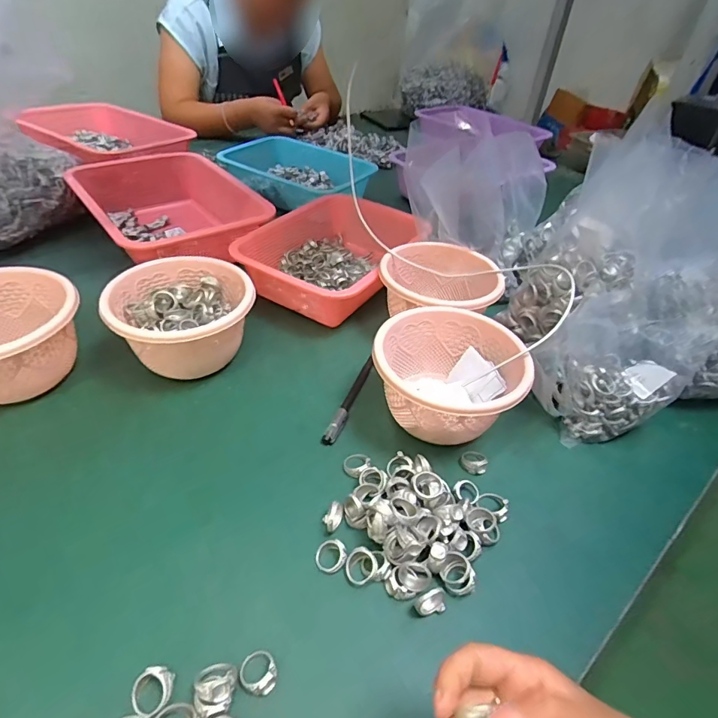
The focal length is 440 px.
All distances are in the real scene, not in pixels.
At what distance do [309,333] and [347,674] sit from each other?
371 millimetres

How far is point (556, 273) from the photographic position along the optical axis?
511 mm

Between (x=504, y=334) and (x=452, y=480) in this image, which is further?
(x=504, y=334)

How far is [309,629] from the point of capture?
0.319m

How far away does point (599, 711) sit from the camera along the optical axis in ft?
0.674

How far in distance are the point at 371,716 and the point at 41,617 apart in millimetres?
244

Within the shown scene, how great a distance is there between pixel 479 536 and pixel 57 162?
0.827m

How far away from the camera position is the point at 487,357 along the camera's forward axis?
484mm

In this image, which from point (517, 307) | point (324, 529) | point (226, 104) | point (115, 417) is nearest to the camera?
point (324, 529)

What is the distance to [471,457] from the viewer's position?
44.0cm

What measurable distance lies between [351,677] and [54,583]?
234mm

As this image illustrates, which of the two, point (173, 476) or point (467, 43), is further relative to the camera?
point (467, 43)

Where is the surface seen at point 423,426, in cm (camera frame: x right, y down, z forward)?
(6.1, 6.3, 41.7)

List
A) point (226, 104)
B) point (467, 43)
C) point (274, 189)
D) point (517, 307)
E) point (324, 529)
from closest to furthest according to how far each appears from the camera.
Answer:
point (324, 529) → point (517, 307) → point (274, 189) → point (226, 104) → point (467, 43)

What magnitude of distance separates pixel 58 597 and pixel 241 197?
1.913 feet

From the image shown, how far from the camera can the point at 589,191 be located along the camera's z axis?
63.3 centimetres

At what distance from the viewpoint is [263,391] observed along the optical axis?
1.588 feet

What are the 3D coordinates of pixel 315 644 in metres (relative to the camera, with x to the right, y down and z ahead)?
(-0.030, 0.202, 0.312)

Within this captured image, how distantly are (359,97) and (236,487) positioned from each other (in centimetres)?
141.3

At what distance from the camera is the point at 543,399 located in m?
0.483

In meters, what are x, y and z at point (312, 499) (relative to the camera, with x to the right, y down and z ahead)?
(-0.041, 0.126, 0.396)

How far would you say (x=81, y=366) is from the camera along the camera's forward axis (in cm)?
49.3

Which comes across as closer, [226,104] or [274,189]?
[274,189]
